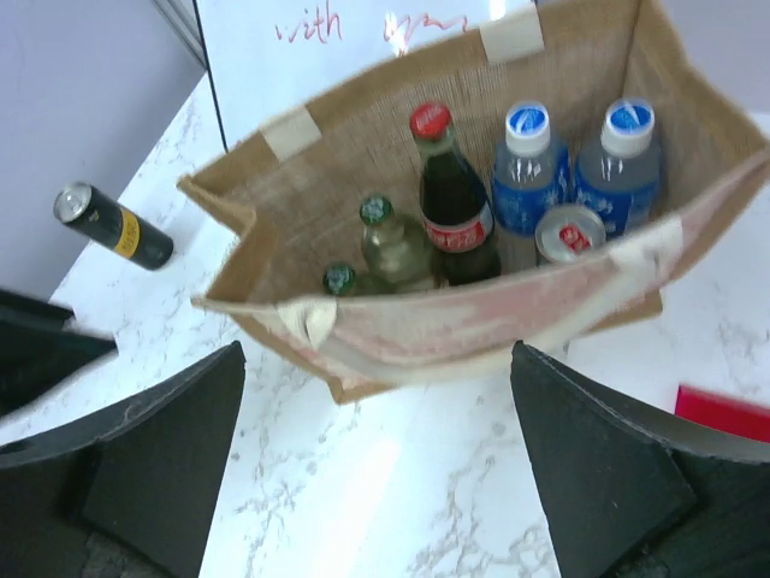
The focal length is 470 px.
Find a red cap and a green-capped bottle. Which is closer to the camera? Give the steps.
Red cap: at (431, 117), depth: about 30.4 cm
Green-capped bottle: at (397, 247), depth: about 40.6 cm
Compare the depths: 30.4 < 40.6
Closer to the camera: red cap
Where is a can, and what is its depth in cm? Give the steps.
Location: (84, 210)
Endpoints: (103, 244), (123, 207)
Apparent span = sqrt((123 - 103)^2 + (244 - 207)^2) = 42 px
Physical span: about 5.1 cm
Distance = focal length * physical span / apparent span = 470 * 5.1 / 42 = 57.1 cm
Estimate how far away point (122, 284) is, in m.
0.668
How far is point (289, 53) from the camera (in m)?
0.555
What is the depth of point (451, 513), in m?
0.432
